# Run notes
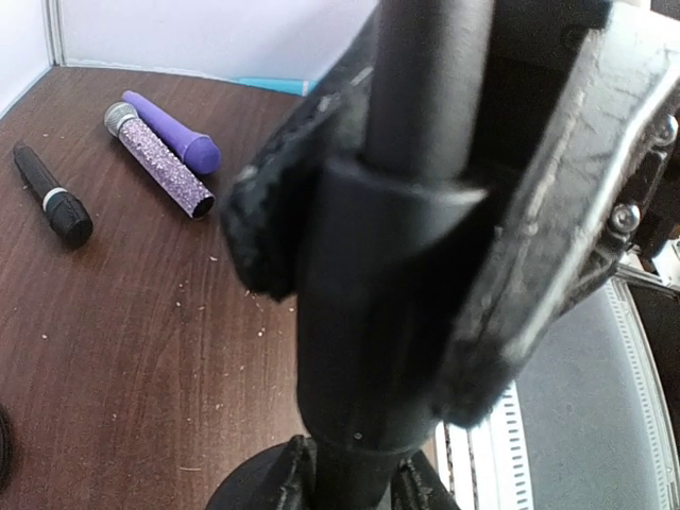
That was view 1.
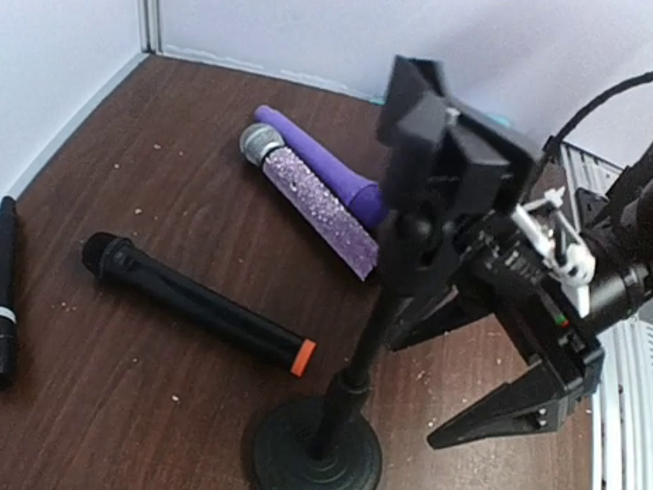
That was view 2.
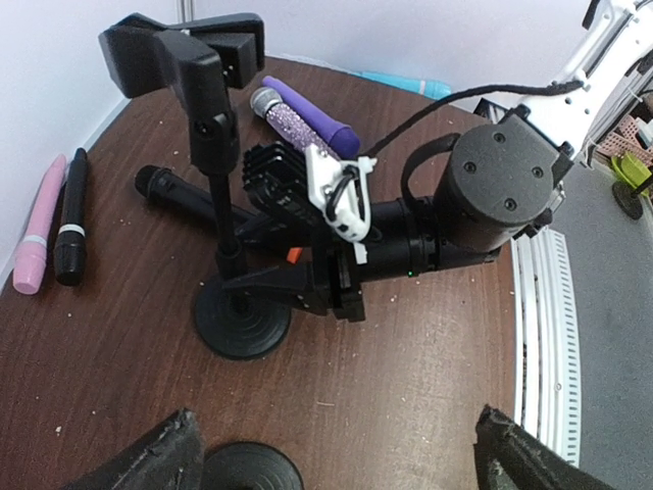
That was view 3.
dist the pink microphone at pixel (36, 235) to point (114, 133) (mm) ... 232
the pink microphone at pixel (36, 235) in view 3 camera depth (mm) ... 329
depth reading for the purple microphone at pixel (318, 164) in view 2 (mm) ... 550
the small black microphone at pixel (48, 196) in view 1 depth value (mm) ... 304
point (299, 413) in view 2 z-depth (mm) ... 378
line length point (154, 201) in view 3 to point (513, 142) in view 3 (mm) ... 413
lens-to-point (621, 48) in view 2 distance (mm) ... 597
